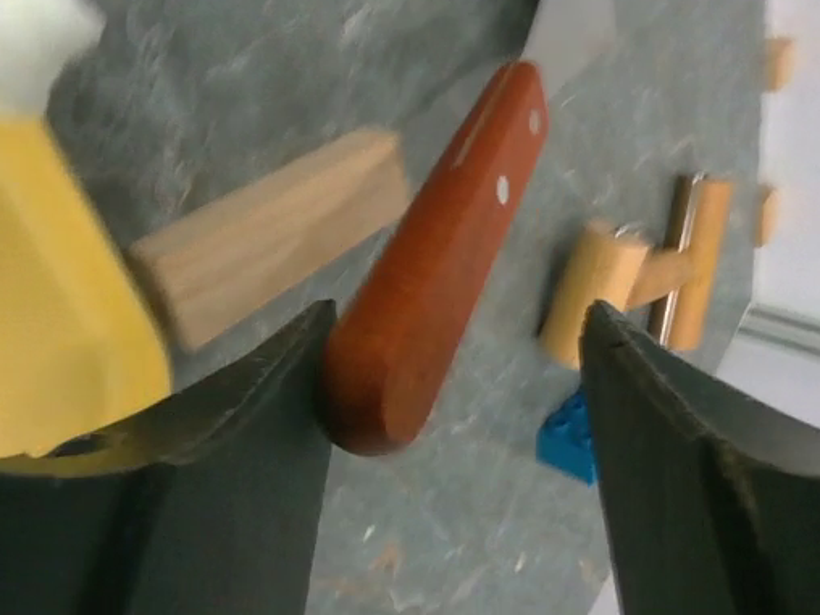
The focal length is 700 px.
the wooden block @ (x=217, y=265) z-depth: 167 mm
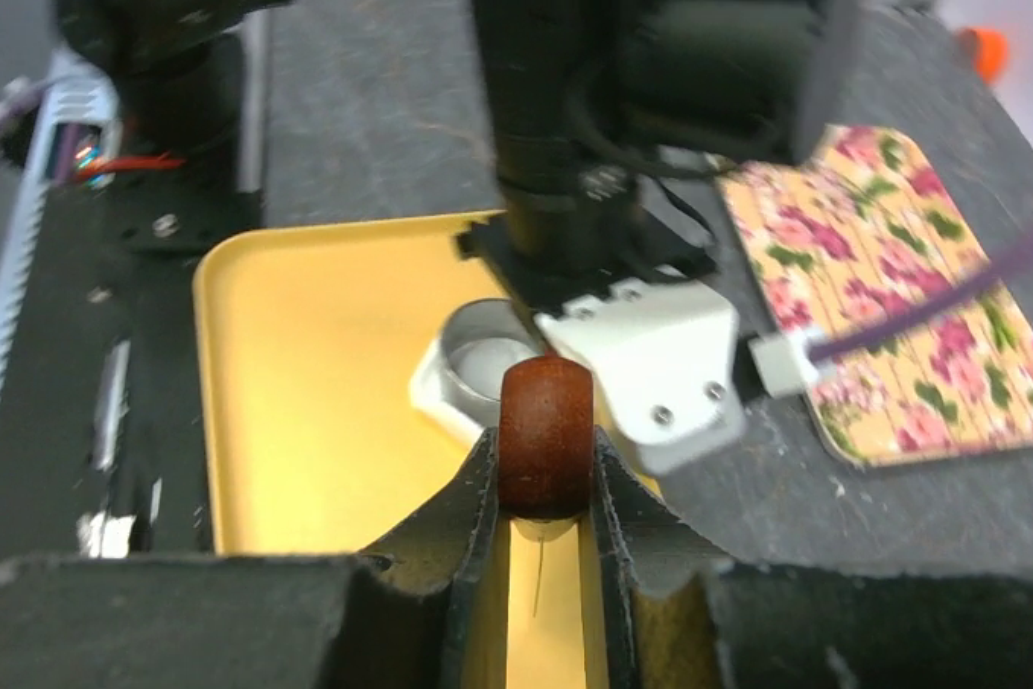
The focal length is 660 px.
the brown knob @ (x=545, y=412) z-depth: 104 mm
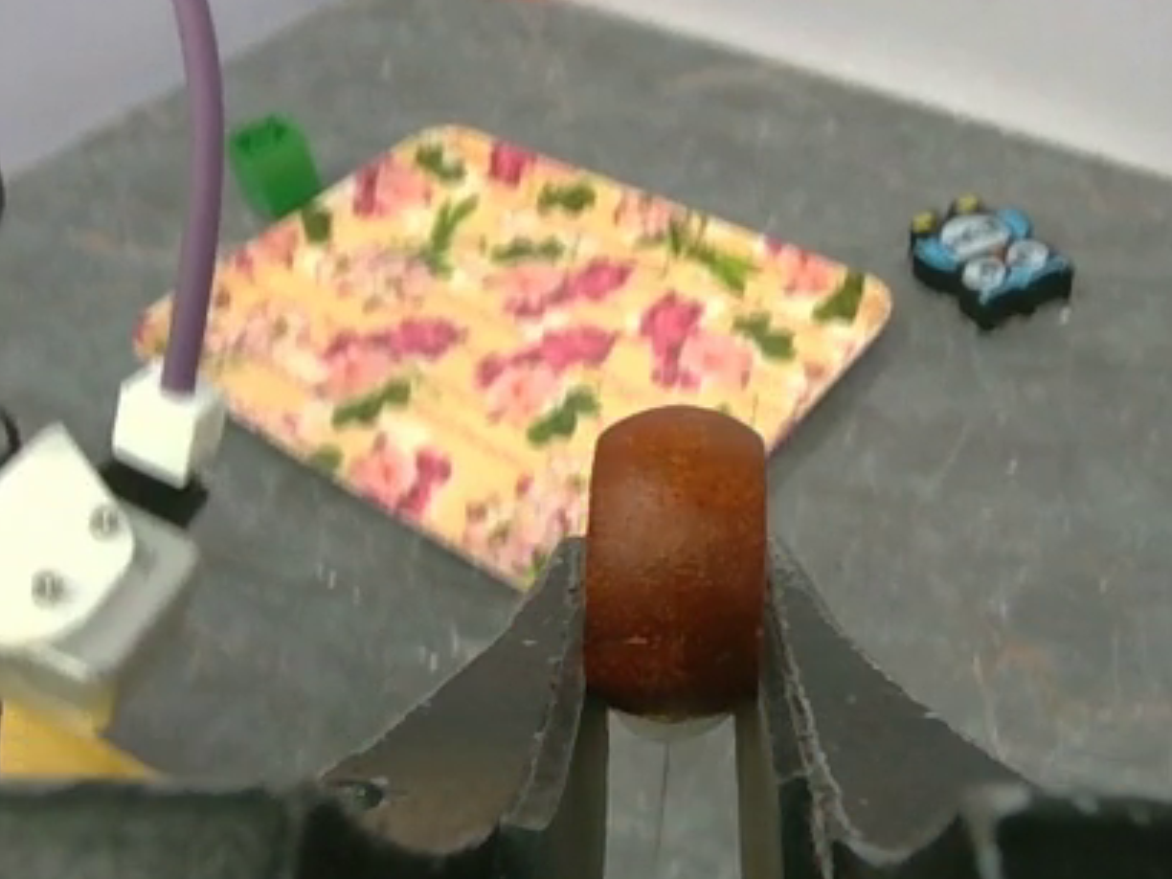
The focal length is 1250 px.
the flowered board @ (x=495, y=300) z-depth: 578 mm
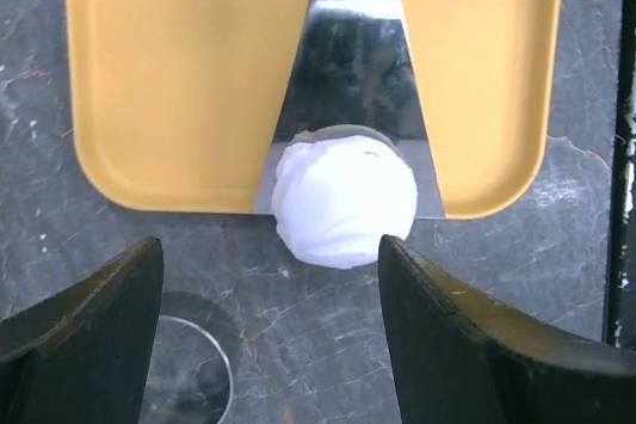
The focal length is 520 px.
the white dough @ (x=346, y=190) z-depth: 203 mm
